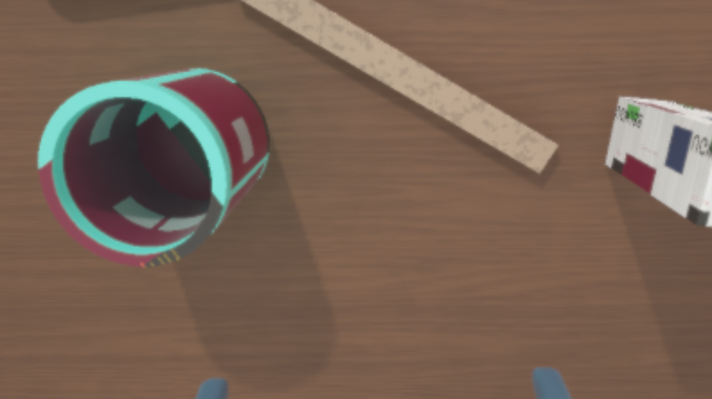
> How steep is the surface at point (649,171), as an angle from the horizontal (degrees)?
90
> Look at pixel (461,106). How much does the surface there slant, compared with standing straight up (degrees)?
90
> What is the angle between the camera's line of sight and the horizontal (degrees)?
73
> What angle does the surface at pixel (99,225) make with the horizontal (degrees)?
90
